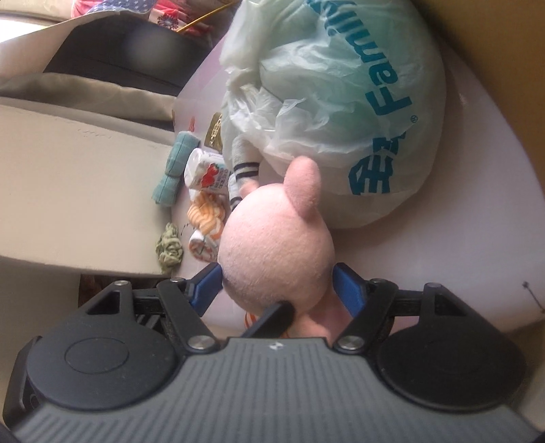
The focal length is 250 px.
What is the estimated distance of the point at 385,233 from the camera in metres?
0.19

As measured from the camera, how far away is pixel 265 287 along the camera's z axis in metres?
0.12

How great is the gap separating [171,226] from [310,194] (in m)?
0.44

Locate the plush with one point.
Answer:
[272,245]

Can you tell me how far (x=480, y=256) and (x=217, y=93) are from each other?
1.632ft

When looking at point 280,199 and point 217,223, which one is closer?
point 280,199

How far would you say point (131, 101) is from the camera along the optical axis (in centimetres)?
50.3

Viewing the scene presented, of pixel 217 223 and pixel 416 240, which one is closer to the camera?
pixel 416 240

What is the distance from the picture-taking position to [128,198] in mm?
477

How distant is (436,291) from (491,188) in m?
0.12

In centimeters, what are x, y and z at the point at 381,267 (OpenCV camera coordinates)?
(8.5, 4.3, 19.4)

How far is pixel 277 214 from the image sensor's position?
12.2cm

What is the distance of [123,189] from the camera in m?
0.47

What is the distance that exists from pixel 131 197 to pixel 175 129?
0.23 metres

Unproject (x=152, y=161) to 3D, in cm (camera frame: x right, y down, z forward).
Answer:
(-29.3, -12.4, 53.6)

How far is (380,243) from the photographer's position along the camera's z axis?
196 mm

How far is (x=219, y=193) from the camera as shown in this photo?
0.34 m

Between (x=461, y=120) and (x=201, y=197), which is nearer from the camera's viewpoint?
(x=461, y=120)
